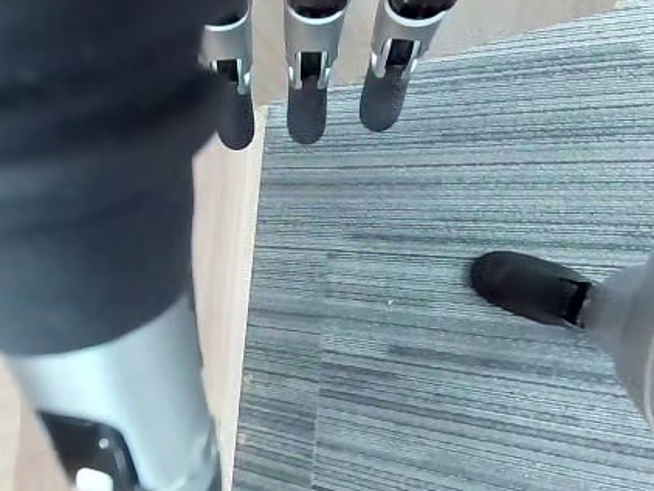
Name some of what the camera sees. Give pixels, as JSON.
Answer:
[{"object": "wooden panel", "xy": [267, 42]}]

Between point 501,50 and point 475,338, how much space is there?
1.170 ft

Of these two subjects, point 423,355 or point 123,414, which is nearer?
point 123,414

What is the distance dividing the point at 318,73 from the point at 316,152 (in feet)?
1.698

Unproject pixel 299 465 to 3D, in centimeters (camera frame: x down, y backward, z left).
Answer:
(29.9, -64.0, 3.9)

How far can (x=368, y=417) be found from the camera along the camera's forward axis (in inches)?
24.49

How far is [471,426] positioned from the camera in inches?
23.16

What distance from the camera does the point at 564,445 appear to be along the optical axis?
56.2 centimetres

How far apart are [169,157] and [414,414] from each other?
61.1 cm

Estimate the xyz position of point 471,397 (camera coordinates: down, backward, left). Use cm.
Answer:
(18.0, -59.2, -16.8)

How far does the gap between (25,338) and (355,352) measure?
0.605 m

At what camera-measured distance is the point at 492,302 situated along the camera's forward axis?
59.2 cm

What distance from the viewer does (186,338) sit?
64 mm

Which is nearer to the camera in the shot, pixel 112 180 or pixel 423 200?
pixel 112 180

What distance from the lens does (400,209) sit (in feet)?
2.092

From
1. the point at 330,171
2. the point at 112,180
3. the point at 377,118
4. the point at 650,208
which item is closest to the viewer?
the point at 112,180

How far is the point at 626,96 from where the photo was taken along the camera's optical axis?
1.910ft

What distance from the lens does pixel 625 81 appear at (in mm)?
584
